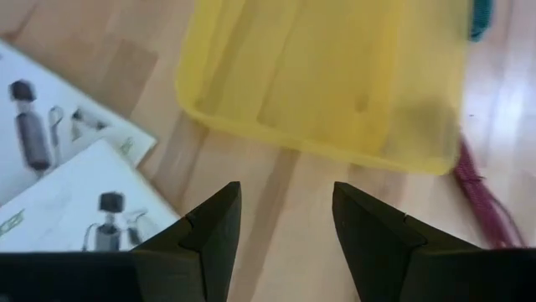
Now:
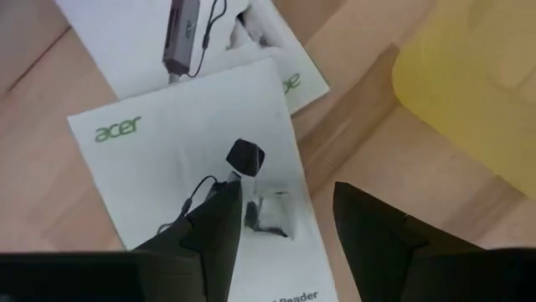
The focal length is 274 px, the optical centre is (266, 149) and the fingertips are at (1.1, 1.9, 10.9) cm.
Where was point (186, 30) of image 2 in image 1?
[36, 139]
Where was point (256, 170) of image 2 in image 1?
[122, 207]
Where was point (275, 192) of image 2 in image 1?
[139, 215]
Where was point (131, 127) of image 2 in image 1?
[18, 219]
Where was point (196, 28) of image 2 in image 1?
[42, 136]
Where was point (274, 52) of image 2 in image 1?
[108, 130]
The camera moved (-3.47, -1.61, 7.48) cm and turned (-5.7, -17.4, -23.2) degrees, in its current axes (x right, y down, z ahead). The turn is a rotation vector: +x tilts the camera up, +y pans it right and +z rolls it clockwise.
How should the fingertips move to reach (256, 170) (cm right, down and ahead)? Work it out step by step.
In image 1: (122, 207)
Lens distortion: small
Without the rotation = (122, 207) rotated by (5.7, 17.4, 23.2) degrees = (210, 136)
Parallax in x = 210 − 256 = -46 px
Pixels from centre = 210 − 266 = -56 px
Depth = (focal length × move right − pixels from centre × move ahead) ÷ parallax = (274 × (-3.47) − (-56) × 7.48) ÷ (-46) = (-950.78 − (-418.88)) ÷ (-46) = -531.9 ÷ (-46) = 11.6 cm
Right of the camera = (x − centre x) × depth ÷ focal length = (256 − 266) × 11.6 ÷ 274 = -0.4 cm
Down from the camera = (y − centre y) × depth ÷ focal length = (170 − 149) × 11.6 ÷ 274 = 0.9 cm
From the fingertips = (right, down, depth) − fingertips = (-0.4, 0.9, 11.6) − (1.1, 1.9, 10.9) = (-1.5, -1.0, 0.7) cm
Between the fingers? maybe
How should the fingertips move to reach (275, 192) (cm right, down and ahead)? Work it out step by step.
In image 1: (139, 215)
Lens distortion: small
Without the rotation = (139, 215) rotated by (5.7, 17.4, 23.2) degrees = (220, 149)
Parallax in x = 220 − 275 = -55 px
Pixels from centre = 220 − 266 = -46 px
Depth = (focal length × move right − pixels from centre × move ahead) ÷ parallax = (274 × (-3.47) − (-46) × 7.48) ÷ (-55) = (-950.78 − (-344.08)) ÷ (-55) = -606.7 ÷ (-55) = 11.0 cm
Right of the camera = (x − centre x) × depth ÷ focal length = (275 − 266) × 11.0 ÷ 274 = 0.4 cm
Down from the camera = (y − centre y) × depth ÷ focal length = (192 − 149) × 11.0 ÷ 274 = 1.7 cm
From the fingertips = (right, down, depth) − fingertips = (0.4, 1.7, 11.0) − (1.1, 1.9, 10.9) = (-0.7, -0.2, 0.1) cm
Between the fingers? yes
